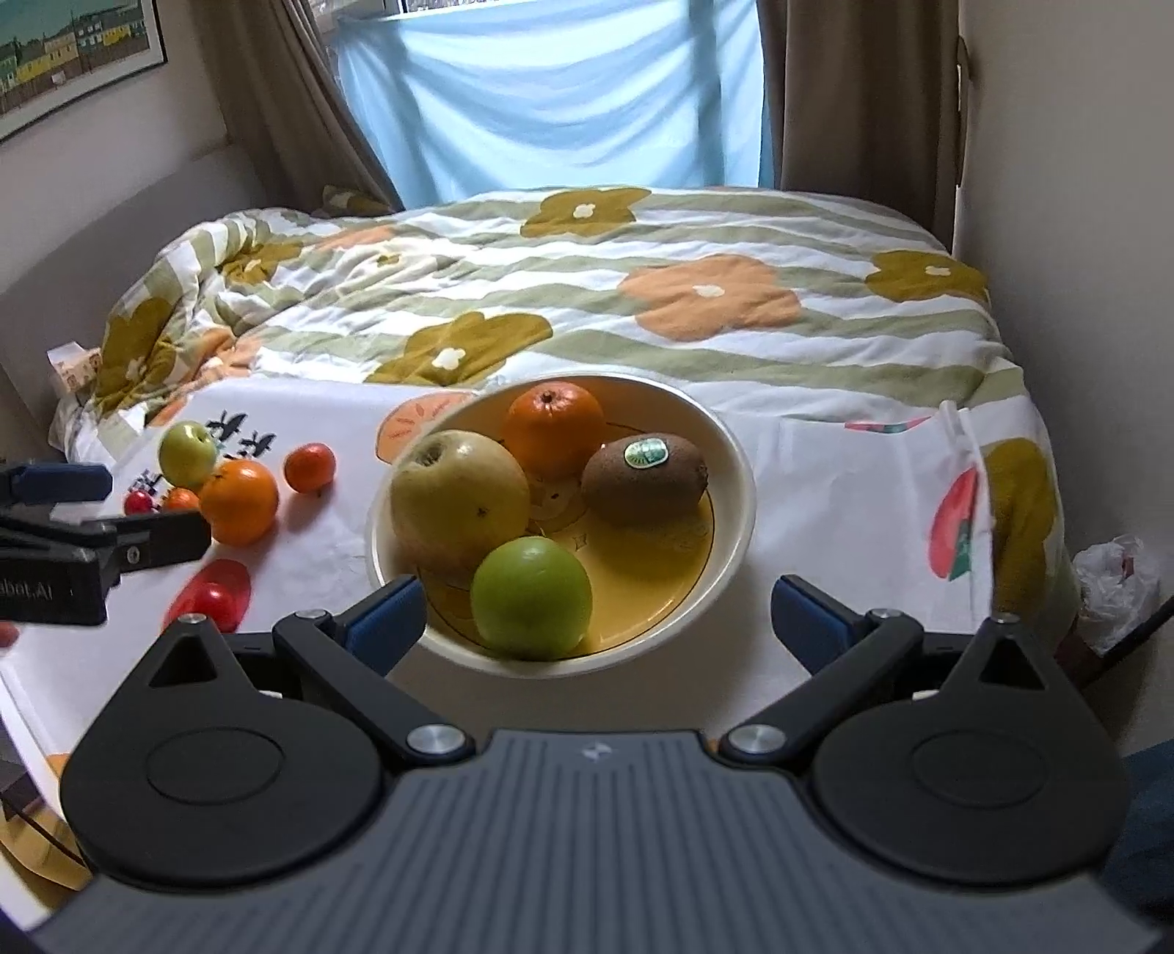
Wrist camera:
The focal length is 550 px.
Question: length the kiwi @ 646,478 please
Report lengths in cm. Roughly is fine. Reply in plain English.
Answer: Maybe 7cm.

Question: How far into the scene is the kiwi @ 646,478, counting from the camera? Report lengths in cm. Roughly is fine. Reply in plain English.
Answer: 27cm.

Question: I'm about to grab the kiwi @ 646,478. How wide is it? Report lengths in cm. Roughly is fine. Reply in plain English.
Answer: About 5cm.

